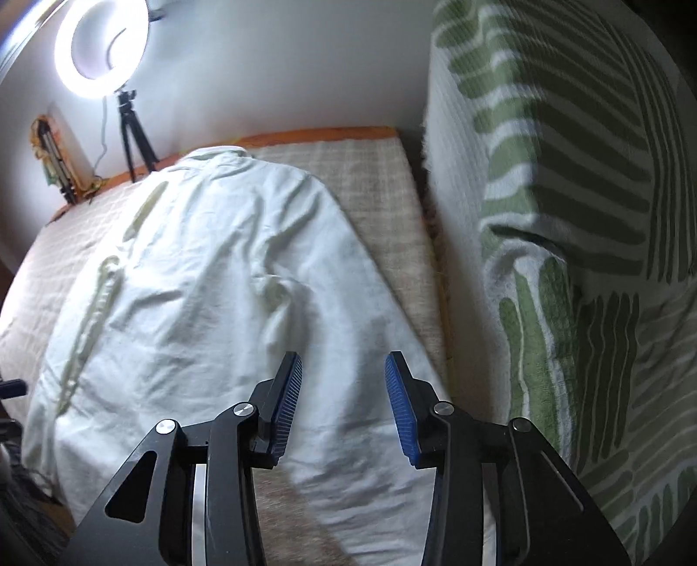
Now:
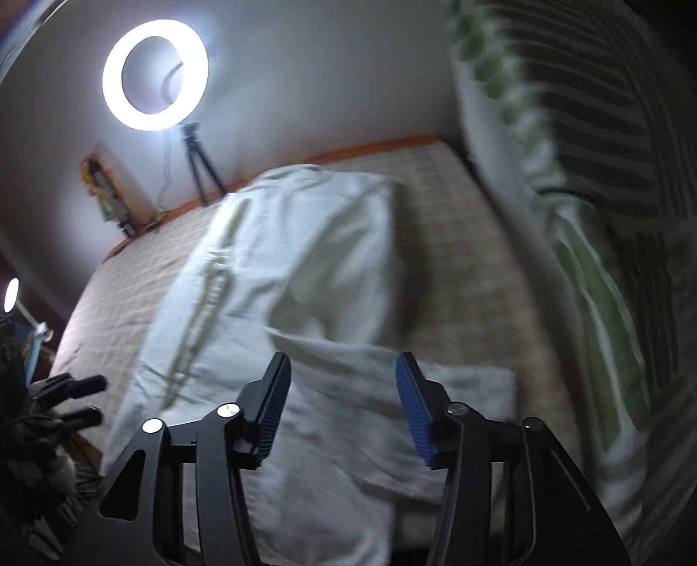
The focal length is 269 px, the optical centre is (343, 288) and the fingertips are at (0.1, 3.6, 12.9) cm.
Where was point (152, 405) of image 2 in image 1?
[49, 409]
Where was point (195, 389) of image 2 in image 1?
[82, 400]
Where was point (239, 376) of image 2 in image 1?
[111, 398]
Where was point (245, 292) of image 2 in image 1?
[128, 303]
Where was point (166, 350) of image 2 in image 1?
[62, 352]
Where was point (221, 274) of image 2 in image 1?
[111, 277]
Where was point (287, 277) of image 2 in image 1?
[170, 289]
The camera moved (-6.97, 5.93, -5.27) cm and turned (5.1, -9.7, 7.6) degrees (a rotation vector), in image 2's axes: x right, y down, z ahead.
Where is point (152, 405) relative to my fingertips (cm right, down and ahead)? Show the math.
In image 1: (49, 409)
Lens distortion: too large to triangulate
Estimated depth ≈ 22.1 cm
Right of the camera ≈ -21.2 cm
Down from the camera ≈ 13.0 cm
Offset = (right, down, depth) − fingertips = (-21.2, 13.0, 22.1) − (0.1, 3.6, 12.9) = (-21.3, 9.4, 9.2) cm
Between the fingers? no
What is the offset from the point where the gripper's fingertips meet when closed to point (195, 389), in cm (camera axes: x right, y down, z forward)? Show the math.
In image 1: (82, 400)
Lens distortion: too large to triangulate
Estimated depth ≈ 24.4 cm
Right of the camera ≈ -16.1 cm
Down from the camera ≈ 10.9 cm
Offset = (right, down, depth) − fingertips = (-16.1, 10.9, 24.4) − (0.1, 3.6, 12.9) = (-16.2, 7.3, 11.5) cm
Between the fingers? no
